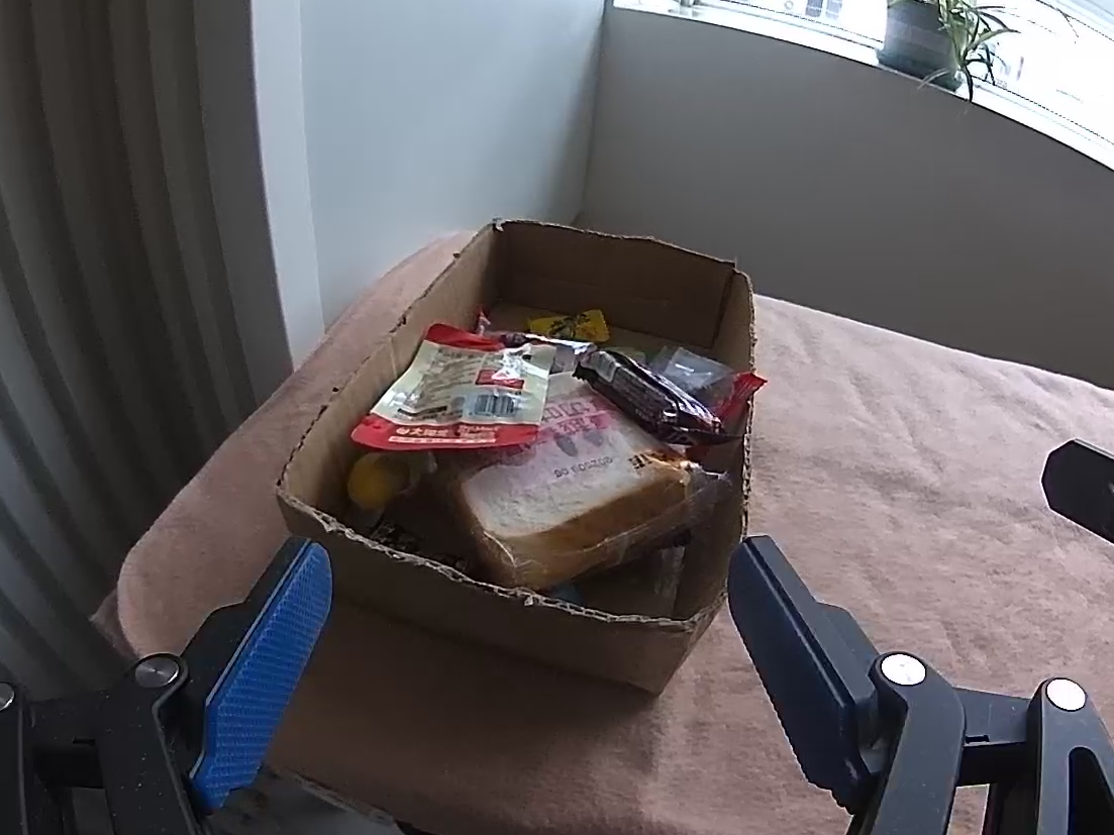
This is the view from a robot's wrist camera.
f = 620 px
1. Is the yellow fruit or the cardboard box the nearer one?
the yellow fruit
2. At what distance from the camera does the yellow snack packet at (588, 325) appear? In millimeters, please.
381 mm
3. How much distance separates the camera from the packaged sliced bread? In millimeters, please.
218 mm
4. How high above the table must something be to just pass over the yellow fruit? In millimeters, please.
30 mm
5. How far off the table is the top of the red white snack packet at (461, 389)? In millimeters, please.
53 mm
